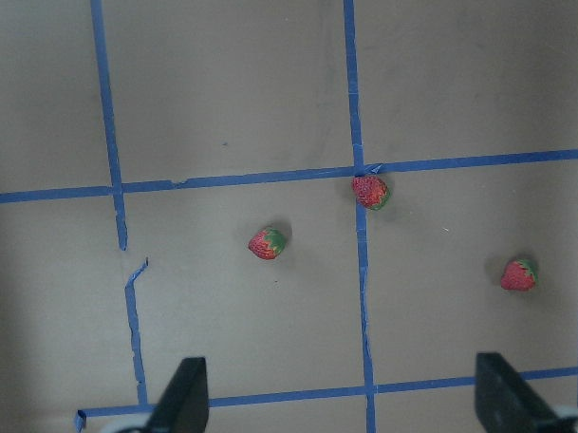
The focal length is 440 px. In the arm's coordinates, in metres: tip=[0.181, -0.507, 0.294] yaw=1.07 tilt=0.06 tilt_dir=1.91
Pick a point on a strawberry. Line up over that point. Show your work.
Strawberry: at (372, 193)
Where the gripper would land: (309, 245)
Gap right in the picture ≈ 0.060 m
Gap up in the picture ≈ 0.053 m
Picture right, in the arm's axes = (cos(yaw), sin(yaw)) = (cos(1.07), sin(1.07)) = (0.480, 0.877)
Picture up, in the arm's axes = (-sin(yaw), cos(yaw)) = (-0.877, 0.480)
Move = gap right * picture right + gap up * picture up = 0.060 * (0.480, 0.877) + 0.053 * (-0.877, 0.480) = (-0.018, 0.078) m
Target = tip + move = (0.181, -0.507) + (-0.018, 0.078) = (0.163, -0.429) m
Distance to move = sqrt((-0.018)^2 + 0.078^2) = 0.080 m
Already lined up (within 0.02 m)? 0.080 >= 0.02, so no
